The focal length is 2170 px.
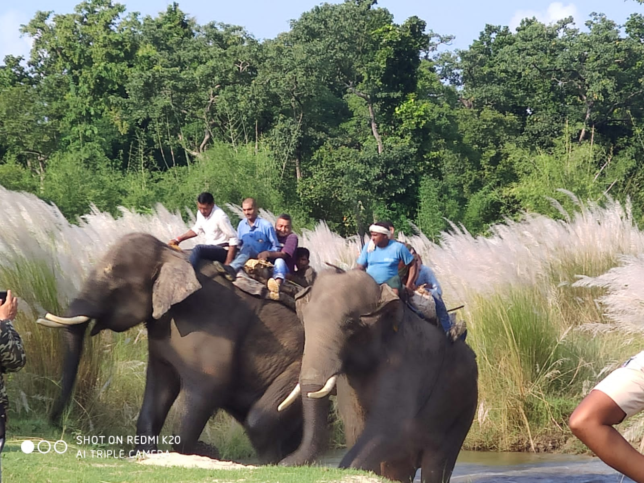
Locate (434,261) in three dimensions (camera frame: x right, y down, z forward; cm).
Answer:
(145, 26, 2795)

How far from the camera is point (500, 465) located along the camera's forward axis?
843 inches

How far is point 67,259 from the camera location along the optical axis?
67.4ft

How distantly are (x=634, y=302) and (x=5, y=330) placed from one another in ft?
33.4

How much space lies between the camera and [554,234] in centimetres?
2841

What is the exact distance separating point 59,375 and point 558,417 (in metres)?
6.26

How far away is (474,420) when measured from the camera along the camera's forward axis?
23078 millimetres

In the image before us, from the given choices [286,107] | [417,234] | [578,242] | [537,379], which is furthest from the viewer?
[286,107]

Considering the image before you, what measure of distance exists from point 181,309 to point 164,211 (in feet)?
32.1

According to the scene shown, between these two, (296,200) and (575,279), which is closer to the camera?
(575,279)

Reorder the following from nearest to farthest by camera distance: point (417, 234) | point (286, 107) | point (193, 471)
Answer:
point (193, 471) < point (417, 234) < point (286, 107)

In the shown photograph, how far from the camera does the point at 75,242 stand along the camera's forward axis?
21.8 m

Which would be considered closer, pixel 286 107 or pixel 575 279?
pixel 575 279

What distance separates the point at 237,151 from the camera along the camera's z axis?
64125mm

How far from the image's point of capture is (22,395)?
60.4 feet

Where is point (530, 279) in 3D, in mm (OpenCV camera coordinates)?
(2523, 461, 26234)

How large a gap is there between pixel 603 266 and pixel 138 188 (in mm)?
37112

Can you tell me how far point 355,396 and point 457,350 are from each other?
5.73 feet

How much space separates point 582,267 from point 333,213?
42.2 meters

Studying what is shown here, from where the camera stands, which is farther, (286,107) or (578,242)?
(286,107)

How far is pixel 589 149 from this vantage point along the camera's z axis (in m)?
62.0

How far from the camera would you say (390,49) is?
73.0m

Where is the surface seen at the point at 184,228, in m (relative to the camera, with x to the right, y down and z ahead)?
(-1.68, -0.15, 26.44)
